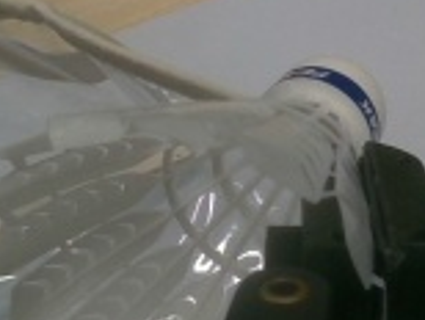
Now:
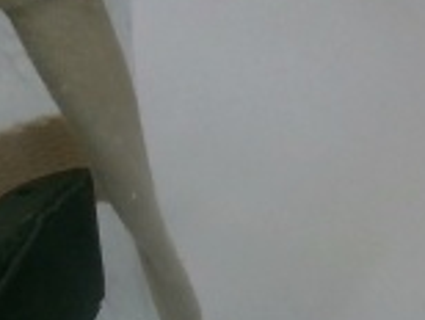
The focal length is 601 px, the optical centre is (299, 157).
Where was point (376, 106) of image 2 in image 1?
out of view
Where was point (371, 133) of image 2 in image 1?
out of view
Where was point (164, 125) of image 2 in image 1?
hidden
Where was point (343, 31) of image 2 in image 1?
out of view
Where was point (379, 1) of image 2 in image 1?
out of view
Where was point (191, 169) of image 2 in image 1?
out of view
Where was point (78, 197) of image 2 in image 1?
on the gripper
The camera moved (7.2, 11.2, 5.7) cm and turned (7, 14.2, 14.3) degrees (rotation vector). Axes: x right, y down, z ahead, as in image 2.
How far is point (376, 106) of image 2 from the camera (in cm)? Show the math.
Match in image 1: out of view, so can't triangulate
Depth by eye ≈ 36.6 cm
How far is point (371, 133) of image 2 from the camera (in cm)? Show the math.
Match in image 1: out of view, so can't triangulate
Depth by eye ≈ 35.2 cm
